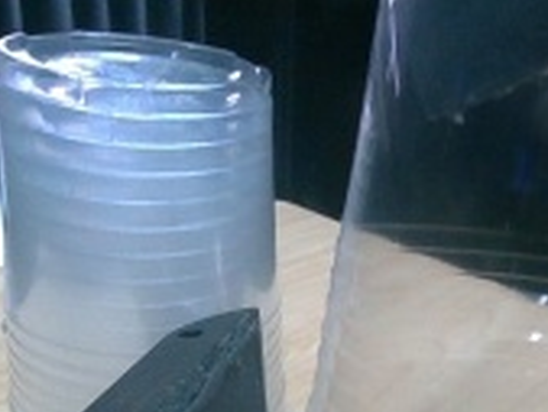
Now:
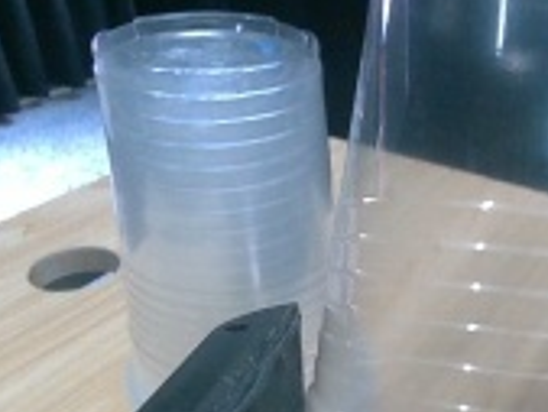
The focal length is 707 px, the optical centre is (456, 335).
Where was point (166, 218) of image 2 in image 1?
[62, 258]
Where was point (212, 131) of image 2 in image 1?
[123, 159]
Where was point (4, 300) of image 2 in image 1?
out of view
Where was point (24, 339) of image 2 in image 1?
out of view
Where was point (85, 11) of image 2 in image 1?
hidden
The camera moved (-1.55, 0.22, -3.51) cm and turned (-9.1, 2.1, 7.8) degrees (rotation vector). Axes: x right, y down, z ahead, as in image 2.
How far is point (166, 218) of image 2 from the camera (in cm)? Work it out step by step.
Same point in image 1: (62, 258)
Lens distortion: small
Corrected for the turn = (62, 258) rotated by (9.1, -2.1, -7.8) degrees = (2, 198)
Shift in x = 2 - 166 = -164 px
Pixels from centre = 2 - 456 = -454 px
Depth = (focal length * move right - pixels from centre * move ahead) / shift = (707 * (-1.55) - (-454) * (-3.51)) / (-164) = (-1095.85 - 1593.54) / (-164) = -2689.39 / (-164) = 16.4 cm
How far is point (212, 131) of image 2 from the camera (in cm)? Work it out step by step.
Same point in image 1: (123, 159)
Lens distortion: small
Corrected for the turn = (123, 159) rotated by (9.1, -2.1, -7.8) degrees = (43, 83)
Shift in x = 43 - 212 = -169 px
Pixels from centre = 43 - 456 = -413 px
Depth = (focal length * move right - pixels from centre * move ahead) / shift = (707 * (-1.55) - (-413) * (-3.51)) / (-169) = (-1095.85 - 1449.63) / (-169) = -2545.48 / (-169) = 15.1 cm
